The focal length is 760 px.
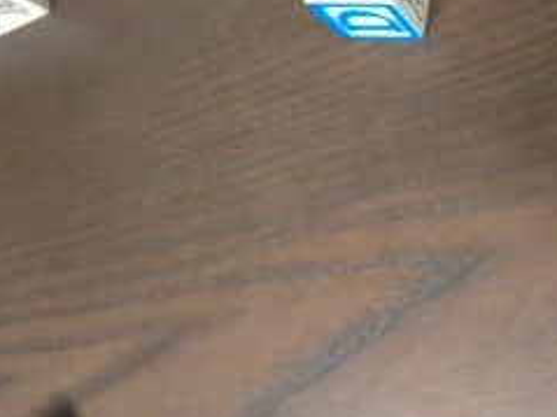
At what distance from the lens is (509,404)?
0.701ft

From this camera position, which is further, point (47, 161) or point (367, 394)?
point (47, 161)

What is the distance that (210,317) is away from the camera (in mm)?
271

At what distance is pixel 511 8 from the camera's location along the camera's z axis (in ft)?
0.765

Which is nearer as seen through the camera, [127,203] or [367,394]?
[367,394]

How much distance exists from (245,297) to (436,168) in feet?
0.260

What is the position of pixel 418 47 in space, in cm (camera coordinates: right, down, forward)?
(4.6, -5.2, 24.7)

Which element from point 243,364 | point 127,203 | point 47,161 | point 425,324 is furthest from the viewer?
point 47,161

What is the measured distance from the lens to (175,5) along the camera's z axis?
11.79 inches

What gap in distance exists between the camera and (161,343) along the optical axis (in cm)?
27.9

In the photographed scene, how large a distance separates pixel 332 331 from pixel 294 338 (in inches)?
0.55

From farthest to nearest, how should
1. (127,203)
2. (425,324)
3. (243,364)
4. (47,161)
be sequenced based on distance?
(47,161) → (127,203) → (243,364) → (425,324)

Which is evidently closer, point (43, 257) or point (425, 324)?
point (425, 324)

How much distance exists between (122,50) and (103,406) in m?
0.133

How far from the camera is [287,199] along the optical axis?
10.33 inches

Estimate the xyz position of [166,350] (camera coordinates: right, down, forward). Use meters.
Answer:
(-0.038, 0.051, 0.278)

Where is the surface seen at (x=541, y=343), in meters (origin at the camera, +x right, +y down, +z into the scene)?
(0.077, 0.040, 0.212)

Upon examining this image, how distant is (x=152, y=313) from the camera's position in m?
0.283

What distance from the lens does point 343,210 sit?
9.90 inches

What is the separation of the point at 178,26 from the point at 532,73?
0.136 metres

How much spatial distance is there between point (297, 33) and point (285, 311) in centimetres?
9.6

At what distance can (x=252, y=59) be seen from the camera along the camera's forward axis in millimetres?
278

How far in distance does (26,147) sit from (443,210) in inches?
6.92
